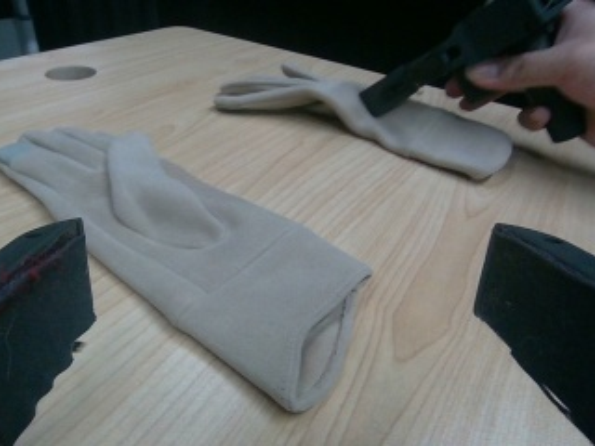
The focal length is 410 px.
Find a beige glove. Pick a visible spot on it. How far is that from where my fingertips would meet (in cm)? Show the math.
Where the fingertips would meet: pixel (279, 250), depth ≈ 11.4 cm
Beige glove: pixel (421, 132), depth ≈ 31.2 cm
Ahead = object depth − fingertip depth = 31.2 − 11.4 = 19.8 cm
Right of the fingertips ≈ 12.6 cm
Down from the fingertips ≈ -7.8 cm
Straight-line distance = √(ahead² + right² + down²) = √(19.8² + 12.6² + (-7.8)²) = 24.7 cm
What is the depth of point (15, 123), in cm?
31.5
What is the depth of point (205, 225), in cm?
22.1
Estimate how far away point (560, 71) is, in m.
0.252
